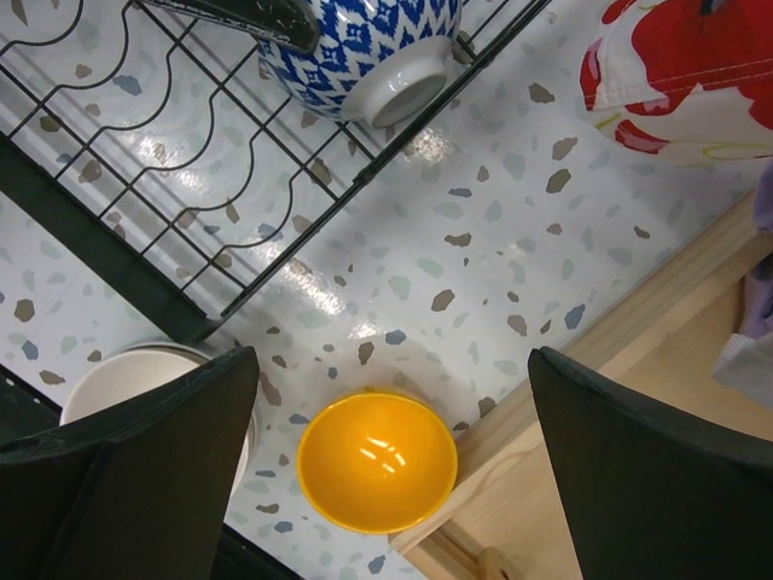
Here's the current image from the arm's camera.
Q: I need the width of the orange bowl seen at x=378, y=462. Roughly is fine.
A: approximately 11 centimeters
